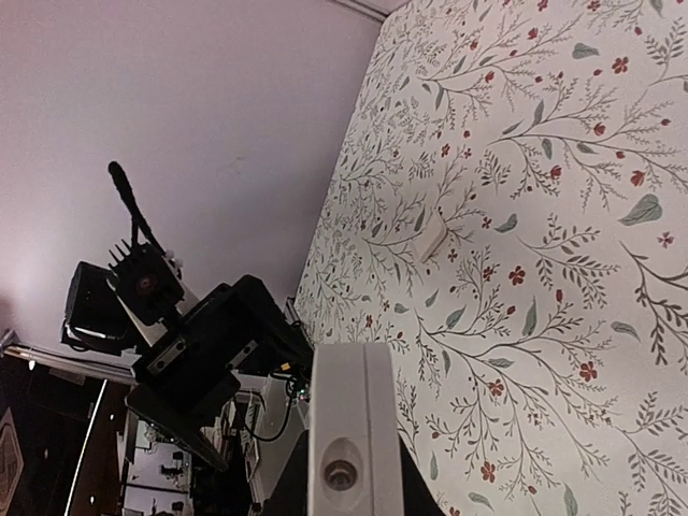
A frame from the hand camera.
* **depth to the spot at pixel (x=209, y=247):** 79 centimetres.
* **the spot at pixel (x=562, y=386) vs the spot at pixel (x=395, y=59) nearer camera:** The spot at pixel (x=562, y=386).
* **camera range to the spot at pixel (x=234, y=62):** 70 centimetres.
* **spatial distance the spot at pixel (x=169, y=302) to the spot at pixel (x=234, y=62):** 67 centimetres.
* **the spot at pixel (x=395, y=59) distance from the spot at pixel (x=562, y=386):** 61 centimetres.
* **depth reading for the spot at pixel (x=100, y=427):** 383 centimetres.
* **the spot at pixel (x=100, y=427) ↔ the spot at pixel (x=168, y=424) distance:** 533 centimetres.
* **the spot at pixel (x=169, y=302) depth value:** 21 centimetres.
